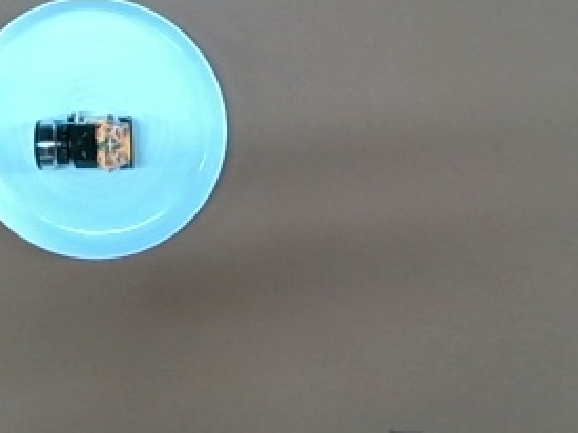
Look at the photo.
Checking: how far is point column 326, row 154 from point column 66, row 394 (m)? 0.269 meters
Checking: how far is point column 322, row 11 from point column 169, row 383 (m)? 0.300 meters
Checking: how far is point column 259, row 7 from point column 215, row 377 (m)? 0.279 meters
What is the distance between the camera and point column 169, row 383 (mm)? 626 millimeters
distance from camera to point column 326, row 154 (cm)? 59.4 centimeters
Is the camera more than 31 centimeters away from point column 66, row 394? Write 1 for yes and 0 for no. 1
